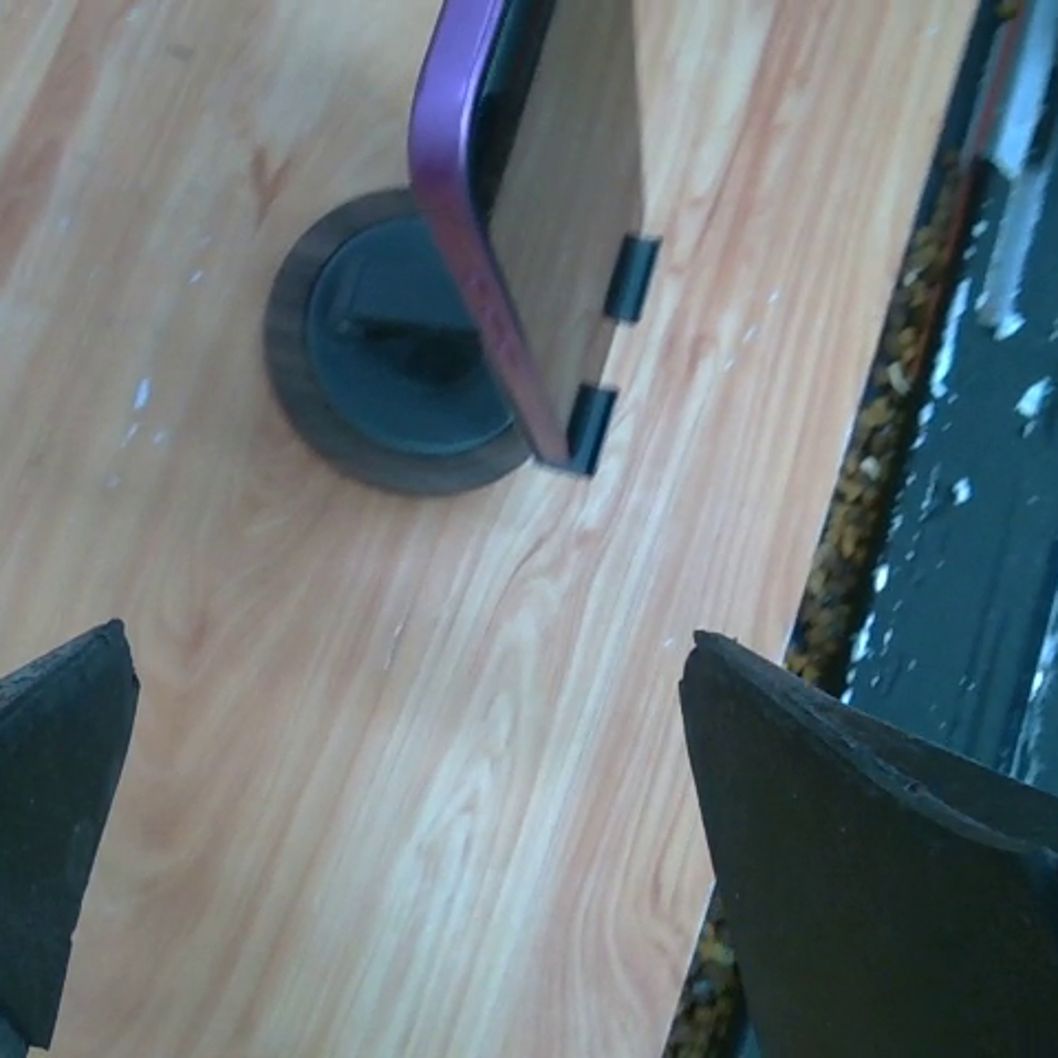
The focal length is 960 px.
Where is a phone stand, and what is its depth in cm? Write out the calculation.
Position in the image: (389, 395)
Opposite edges: (311, 227), (440, 495)
Span in pixels = √((440 - 311)² + (495 - 227)²) = 297 px
Physical span ≈ 8.8 cm
Depth = focal length × physical span / span in pixels = 960 × 8.8 / 297 = 28.4 cm
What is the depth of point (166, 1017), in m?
0.259
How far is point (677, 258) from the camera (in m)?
0.306
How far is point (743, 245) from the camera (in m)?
0.311
